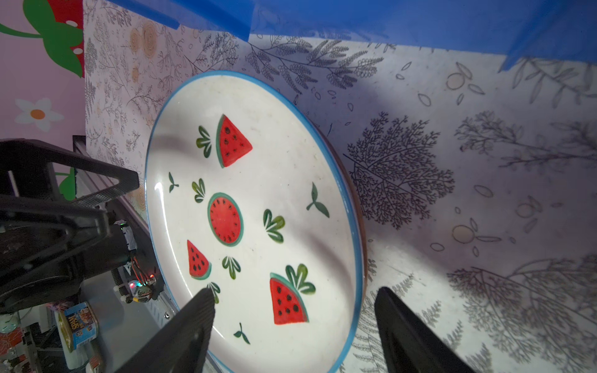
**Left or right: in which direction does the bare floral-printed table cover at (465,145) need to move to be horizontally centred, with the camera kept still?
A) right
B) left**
B) left

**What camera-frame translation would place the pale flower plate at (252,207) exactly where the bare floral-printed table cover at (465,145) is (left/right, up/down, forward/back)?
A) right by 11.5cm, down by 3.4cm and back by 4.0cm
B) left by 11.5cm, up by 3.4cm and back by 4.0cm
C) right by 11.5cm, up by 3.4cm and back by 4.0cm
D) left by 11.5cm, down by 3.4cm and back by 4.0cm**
C) right by 11.5cm, up by 3.4cm and back by 4.0cm

